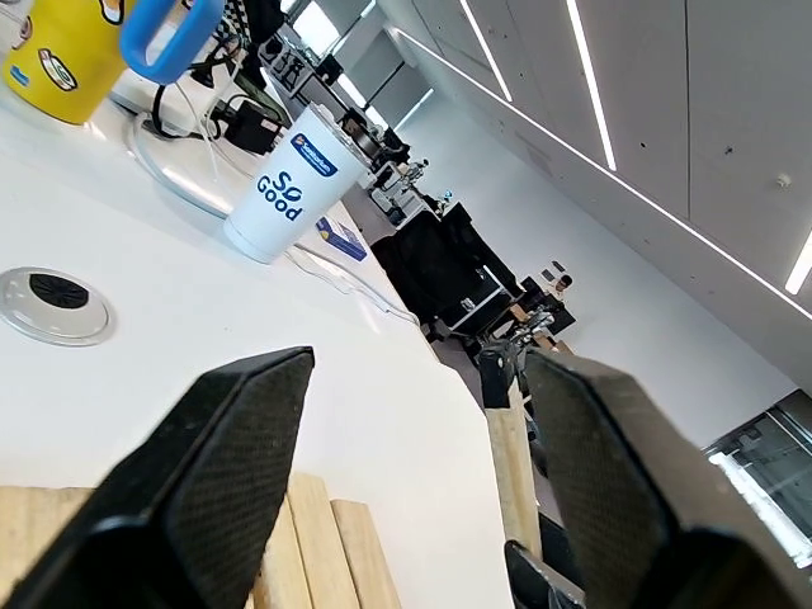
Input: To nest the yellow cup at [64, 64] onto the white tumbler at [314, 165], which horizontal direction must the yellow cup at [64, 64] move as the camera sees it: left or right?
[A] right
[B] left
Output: A
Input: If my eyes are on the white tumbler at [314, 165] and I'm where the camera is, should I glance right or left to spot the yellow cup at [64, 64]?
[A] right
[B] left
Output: B
